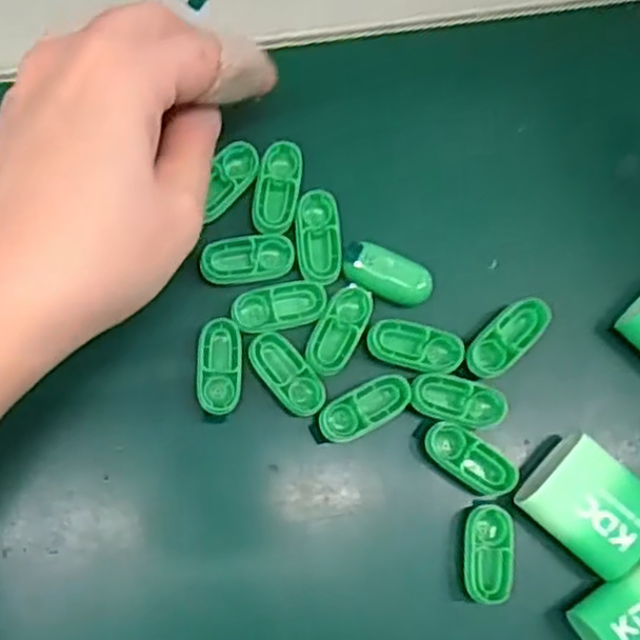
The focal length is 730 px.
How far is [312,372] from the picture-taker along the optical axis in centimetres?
27.0

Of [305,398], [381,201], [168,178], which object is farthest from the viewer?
[381,201]

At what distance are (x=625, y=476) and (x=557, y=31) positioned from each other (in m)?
0.171

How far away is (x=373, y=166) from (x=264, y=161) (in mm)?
47

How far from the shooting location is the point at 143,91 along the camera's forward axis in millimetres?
202

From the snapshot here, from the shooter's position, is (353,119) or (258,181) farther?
(353,119)

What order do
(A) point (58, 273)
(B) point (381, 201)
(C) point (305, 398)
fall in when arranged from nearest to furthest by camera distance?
(A) point (58, 273) → (C) point (305, 398) → (B) point (381, 201)

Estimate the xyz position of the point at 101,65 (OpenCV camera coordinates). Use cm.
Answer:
(-5.9, -6.6, 19.8)

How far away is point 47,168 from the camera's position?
0.625 ft

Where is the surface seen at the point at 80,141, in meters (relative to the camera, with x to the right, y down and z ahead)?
(-0.064, -0.046, 0.193)

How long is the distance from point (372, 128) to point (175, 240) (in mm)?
127

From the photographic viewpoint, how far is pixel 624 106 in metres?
0.330

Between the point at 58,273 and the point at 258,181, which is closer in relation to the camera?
the point at 58,273

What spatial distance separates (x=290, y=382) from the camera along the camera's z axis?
267 mm

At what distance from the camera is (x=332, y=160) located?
31.0 cm

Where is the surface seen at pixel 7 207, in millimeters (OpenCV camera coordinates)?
(-82, -30, 187)

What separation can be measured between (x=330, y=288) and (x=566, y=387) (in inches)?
3.85

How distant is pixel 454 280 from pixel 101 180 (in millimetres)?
151

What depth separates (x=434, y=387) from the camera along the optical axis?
11.03 inches

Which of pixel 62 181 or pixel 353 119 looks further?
pixel 353 119

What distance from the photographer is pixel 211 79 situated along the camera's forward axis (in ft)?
0.757

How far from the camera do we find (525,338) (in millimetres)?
290

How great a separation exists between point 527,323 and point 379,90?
109mm
